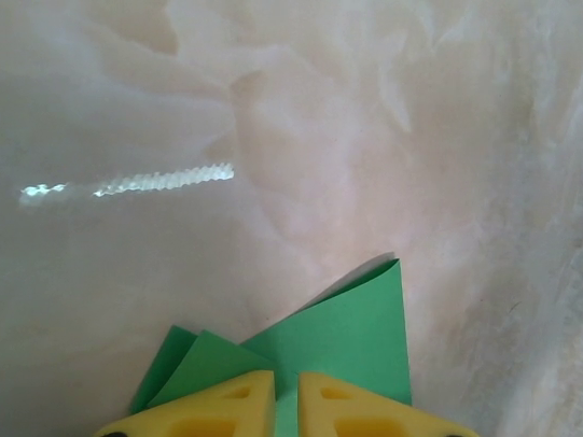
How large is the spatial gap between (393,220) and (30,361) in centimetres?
9.0

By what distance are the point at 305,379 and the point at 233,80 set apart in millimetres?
59

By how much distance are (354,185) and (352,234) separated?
0.040 ft

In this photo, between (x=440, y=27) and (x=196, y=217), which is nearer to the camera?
(x=196, y=217)

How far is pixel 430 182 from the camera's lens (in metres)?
0.127

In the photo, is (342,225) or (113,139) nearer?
(113,139)

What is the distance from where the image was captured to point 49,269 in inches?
2.37

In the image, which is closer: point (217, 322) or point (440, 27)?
point (217, 322)

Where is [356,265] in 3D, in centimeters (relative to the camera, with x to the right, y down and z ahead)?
(1.7, 1.2, 10.9)

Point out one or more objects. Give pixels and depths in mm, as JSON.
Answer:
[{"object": "folded green paper", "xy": [349, 324], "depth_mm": 107}]

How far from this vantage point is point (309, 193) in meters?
0.095

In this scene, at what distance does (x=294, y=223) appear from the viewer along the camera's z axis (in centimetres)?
9.2

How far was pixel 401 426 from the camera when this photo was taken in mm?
68

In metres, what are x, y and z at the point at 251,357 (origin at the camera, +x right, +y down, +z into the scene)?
(-0.008, 0.029, 0.087)

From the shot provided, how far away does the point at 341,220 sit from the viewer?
0.103 m

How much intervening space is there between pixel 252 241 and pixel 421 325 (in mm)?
76

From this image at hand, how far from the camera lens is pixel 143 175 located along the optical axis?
6.8cm

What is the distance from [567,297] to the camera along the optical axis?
0.240 meters
